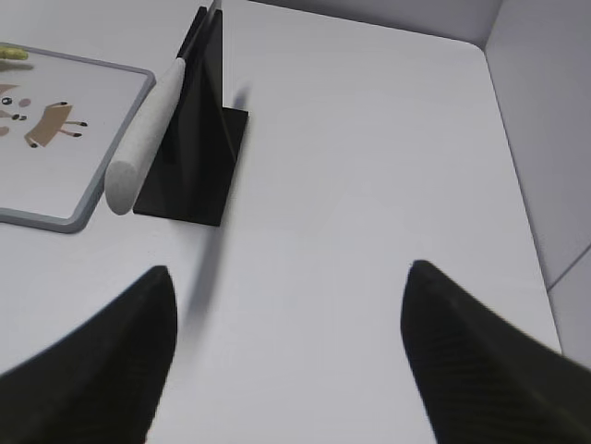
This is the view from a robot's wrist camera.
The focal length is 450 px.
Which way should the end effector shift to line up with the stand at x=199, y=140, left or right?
Left
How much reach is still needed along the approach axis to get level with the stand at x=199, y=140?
29.2 cm
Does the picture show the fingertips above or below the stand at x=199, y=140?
Below
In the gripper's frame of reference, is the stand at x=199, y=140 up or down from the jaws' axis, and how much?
Down 4.1 cm
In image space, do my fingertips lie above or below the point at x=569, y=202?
Below
